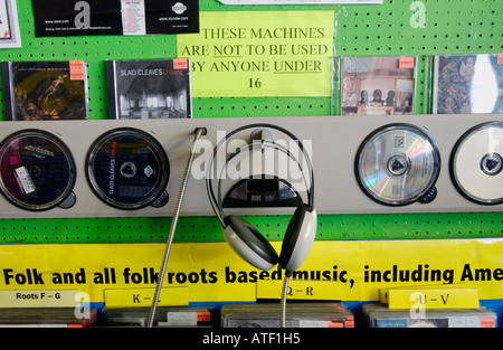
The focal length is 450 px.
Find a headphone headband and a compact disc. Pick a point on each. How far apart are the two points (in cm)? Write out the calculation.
Headphone headband: pixel (248, 145), depth ≈ 63.9 cm
Compact disc: pixel (397, 164), depth ≈ 68.4 cm
Difference across the image ≈ 22.9 cm
Depth difference = 68.4 − 63.9 = 4.5 cm
Total distance = √(difference across the image² + depth difference²) = √(22.9² + 4.5²) = 23.3 cm
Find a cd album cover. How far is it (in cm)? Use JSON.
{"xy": [149, 88], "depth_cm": 69.2}
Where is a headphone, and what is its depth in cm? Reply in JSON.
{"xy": [250, 234], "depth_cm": 62.4}
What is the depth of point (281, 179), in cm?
68.3
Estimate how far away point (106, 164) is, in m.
0.689
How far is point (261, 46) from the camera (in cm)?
69.4
